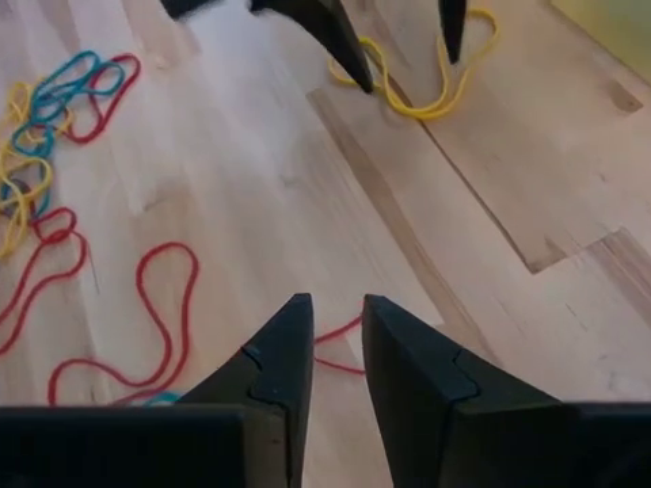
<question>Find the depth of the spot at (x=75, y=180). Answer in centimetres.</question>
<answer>About 29.3 cm.</answer>
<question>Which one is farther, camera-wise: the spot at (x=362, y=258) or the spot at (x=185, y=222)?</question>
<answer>The spot at (x=185, y=222).</answer>
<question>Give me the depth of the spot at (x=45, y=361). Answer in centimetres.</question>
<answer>About 25.1 cm.</answer>
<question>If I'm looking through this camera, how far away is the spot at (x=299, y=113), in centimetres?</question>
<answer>About 26.3 cm.</answer>
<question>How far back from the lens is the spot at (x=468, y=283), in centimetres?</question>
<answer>About 20.6 cm.</answer>
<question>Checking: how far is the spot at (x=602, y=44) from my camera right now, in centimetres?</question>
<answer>About 22.5 cm.</answer>
